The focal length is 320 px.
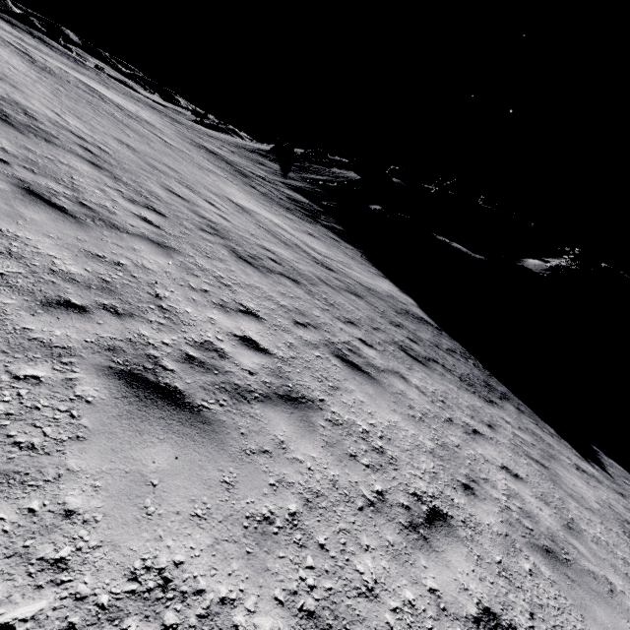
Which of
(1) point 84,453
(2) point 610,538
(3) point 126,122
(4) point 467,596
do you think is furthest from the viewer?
(3) point 126,122

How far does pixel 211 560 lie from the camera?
2.10 m

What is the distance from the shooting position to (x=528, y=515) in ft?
17.3

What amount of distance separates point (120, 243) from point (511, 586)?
7077mm

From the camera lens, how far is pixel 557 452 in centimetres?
996

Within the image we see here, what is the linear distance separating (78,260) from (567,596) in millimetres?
7621

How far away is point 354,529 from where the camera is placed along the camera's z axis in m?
3.00

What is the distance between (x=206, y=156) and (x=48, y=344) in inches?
1005

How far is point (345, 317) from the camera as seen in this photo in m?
9.35

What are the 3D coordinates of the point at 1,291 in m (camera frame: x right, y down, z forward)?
(-2.96, -0.22, 2.97)

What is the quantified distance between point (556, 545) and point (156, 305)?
7057 mm

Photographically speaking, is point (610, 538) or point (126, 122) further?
point (126, 122)

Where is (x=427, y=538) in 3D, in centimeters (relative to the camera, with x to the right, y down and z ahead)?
(123, 245, 345)

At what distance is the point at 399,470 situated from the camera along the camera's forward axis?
4.26m

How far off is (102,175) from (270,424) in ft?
25.3

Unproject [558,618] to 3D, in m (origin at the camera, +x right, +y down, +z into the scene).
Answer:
(2.76, 3.43, 3.56)

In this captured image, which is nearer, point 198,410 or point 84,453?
point 84,453

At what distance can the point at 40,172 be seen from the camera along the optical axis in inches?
225

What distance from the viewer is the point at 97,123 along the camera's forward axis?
1236cm

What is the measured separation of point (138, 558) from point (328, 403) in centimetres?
306

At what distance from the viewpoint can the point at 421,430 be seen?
5.72m

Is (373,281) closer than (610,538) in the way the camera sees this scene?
No

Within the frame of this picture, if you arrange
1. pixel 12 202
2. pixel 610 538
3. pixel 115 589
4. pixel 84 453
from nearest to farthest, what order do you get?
1. pixel 115 589
2. pixel 84 453
3. pixel 12 202
4. pixel 610 538
